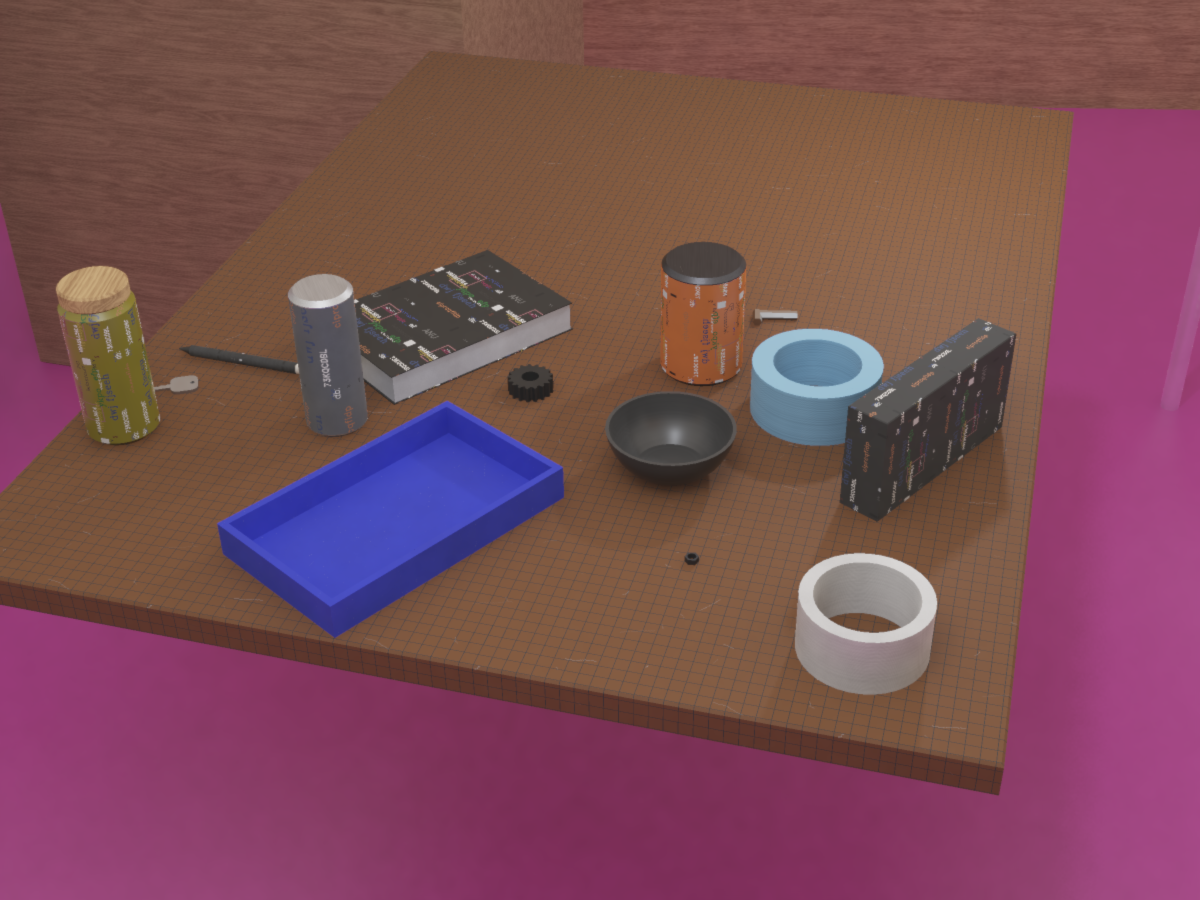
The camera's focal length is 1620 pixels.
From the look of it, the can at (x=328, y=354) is 4.4 ft from the camera.
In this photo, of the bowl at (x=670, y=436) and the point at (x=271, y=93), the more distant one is the point at (x=271, y=93).
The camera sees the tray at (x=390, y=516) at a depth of 4.2 ft.
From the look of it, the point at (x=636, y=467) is 4.2 ft from the camera.
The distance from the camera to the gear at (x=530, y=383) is 4.7 ft.
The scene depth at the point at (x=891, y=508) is 4.2 ft.
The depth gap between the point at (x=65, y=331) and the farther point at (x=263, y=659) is 2.5 ft.
